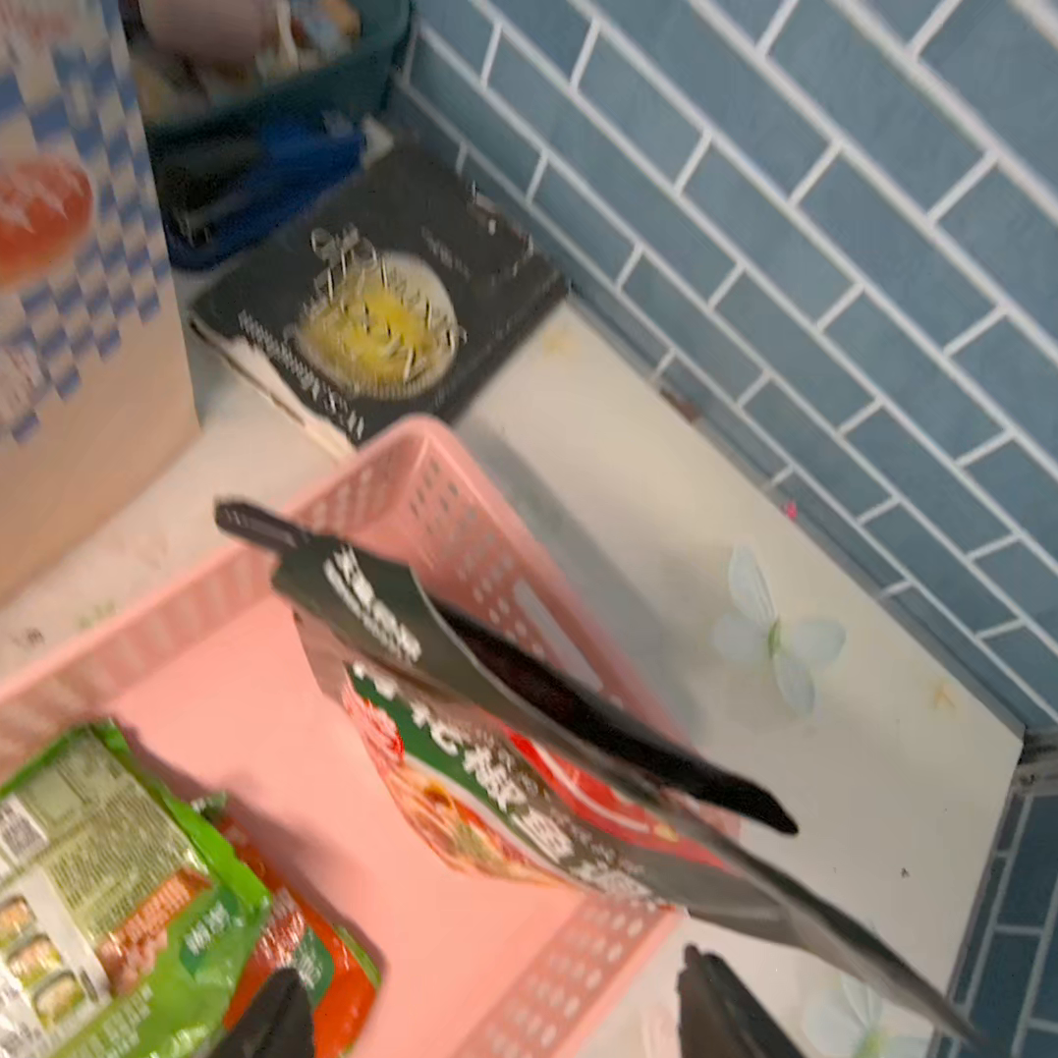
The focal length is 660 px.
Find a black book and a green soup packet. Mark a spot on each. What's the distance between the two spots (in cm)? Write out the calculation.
Black book: pixel (383, 305), depth ~ 44.1 cm
Green soup packet: pixel (62, 935), depth ~ 28.4 cm
Offset across the image ~ 34.0 cm
Depth offset = 44.1 - 28.4 = 15.7 cm
Distance = sqrt(offset across the image**2 + depth offset**2) = sqrt(34.0**2 + 15.7**2) = 37.4 cm
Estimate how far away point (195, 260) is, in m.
0.416
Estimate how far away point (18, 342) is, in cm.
23.4
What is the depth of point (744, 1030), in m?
0.074
